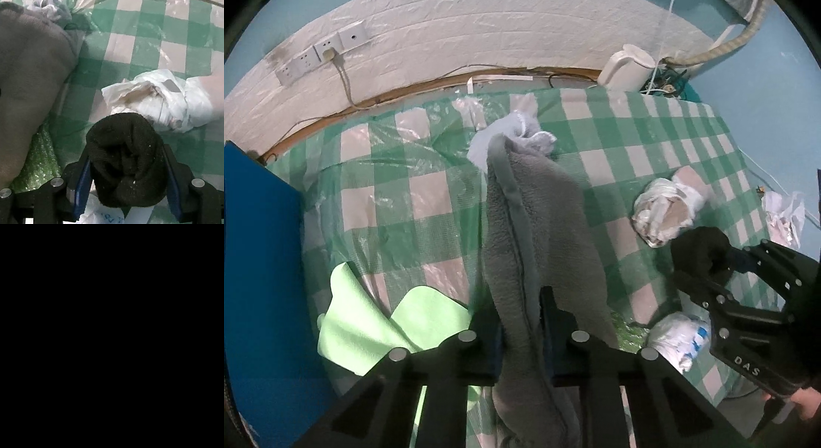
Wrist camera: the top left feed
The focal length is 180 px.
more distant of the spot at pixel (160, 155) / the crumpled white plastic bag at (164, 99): crumpled white plastic bag at (164, 99)
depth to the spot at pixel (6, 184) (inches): 5
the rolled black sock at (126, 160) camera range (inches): 4
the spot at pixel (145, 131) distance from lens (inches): 4
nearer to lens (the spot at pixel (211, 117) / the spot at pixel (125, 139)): spot at pixel (125, 139)
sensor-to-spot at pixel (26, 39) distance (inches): 6
